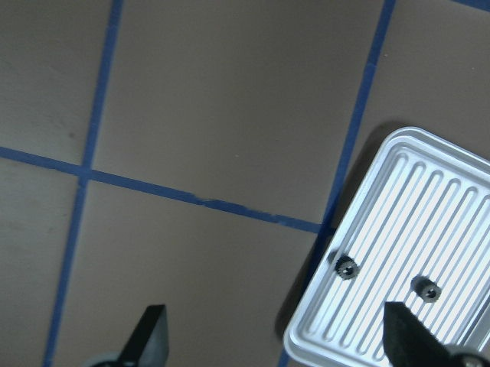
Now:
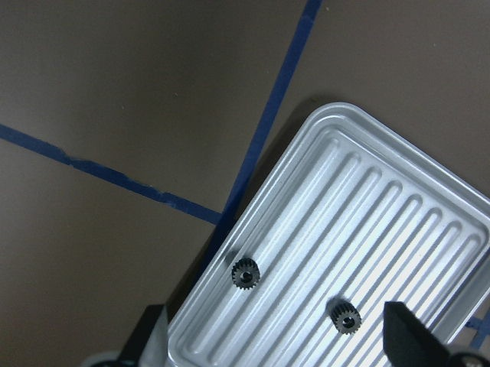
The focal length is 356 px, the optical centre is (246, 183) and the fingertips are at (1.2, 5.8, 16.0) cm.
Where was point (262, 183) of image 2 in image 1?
[353, 197]
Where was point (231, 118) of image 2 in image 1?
[320, 150]
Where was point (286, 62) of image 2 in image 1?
[358, 101]
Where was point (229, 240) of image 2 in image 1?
[331, 244]
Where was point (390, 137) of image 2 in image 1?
[448, 147]
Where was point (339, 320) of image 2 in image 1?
[423, 293]
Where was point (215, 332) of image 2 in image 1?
[327, 315]
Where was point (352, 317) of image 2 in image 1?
[433, 289]
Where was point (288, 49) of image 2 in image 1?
[358, 91]
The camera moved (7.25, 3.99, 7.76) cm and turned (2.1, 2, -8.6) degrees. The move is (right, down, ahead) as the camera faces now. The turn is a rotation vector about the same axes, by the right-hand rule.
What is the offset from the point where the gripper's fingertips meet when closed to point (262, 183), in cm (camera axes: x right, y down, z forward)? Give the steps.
In image 1: (353, 197)
Lens distortion: small
Without the rotation = (353, 197) rotated by (-2.1, -2, 8.6) degrees = (336, 225)
Disparity in x = 336 - 262 = 74 px
Pixels from centre = 336 - 246 = 90 px
Depth = (focal length * move right - pixels from centre * move ahead) / disparity = (356 * 7.25 - 90 * 7.76) / 74 = (2581 - 698.4) / 74 = 1882.6 / 74 = 25.4 cm
Right of the camera = (x - centre x) * depth / focal length = (262 - 246) * 25.4 / 356 = 1.1 cm
Down from the camera = (y - centre y) * depth / focal length = (183 - 183) * 25.4 / 356 = 0.0 cm
From the fingertips = (right, down, depth) - fingertips = (1.1, 0.0, 25.4) - (1.2, 5.8, 16.0) = (-0.1, -5.8, 9.4) cm
Between the fingers? no
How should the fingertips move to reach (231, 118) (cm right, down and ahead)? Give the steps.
In image 1: (320, 150)
Lens distortion: small
Without the rotation = (320, 150) rotated by (-2.1, -2, 8.6) degrees = (310, 174)
Disparity in x = 310 - 231 = 79 px
Pixels from centre = 310 - 246 = 64 px
Depth = (focal length * move right - pixels from centre * move ahead) / disparity = (356 * 7.25 - 64 * 7.76) / 79 = (2581 - 496.64) / 79 = 2084.36 / 79 = 26.4 cm
Right of the camera = (x - centre x) * depth / focal length = (231 - 246) * 26.4 / 356 = -1.1 cm
Down from the camera = (y - centre y) * depth / focal length = (118 - 183) * 26.4 / 356 = -4.8 cm
From the fingertips = (right, down, depth) - fingertips = (-1.1, -4.8, 26.4) - (1.2, 5.8, 16.0) = (-2.3, -10.6, 10.4) cm
Between the fingers? no
